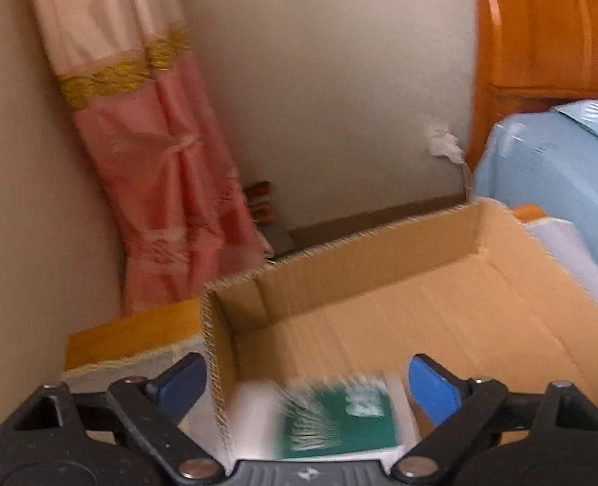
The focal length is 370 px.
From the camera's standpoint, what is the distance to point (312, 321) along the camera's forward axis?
0.295m

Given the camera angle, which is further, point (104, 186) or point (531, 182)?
point (531, 182)

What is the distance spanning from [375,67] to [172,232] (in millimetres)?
661

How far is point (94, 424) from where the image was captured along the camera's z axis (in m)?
0.081

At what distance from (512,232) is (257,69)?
74.8 cm

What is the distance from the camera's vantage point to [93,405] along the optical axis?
81 millimetres

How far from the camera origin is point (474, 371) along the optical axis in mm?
238

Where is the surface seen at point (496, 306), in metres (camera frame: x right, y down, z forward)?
(0.165, 0.051, 0.277)

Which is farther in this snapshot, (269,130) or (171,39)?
(269,130)

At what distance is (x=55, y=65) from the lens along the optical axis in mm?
426

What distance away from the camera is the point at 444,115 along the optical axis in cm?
100.3

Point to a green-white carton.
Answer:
(337,417)

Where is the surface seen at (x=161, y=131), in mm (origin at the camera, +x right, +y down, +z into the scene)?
(-221, -181, 555)

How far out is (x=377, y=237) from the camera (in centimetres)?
28.2

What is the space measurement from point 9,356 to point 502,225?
0.486 m

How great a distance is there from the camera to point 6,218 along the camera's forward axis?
332mm

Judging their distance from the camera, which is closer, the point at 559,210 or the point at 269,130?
the point at 559,210

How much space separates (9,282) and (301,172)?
823 millimetres
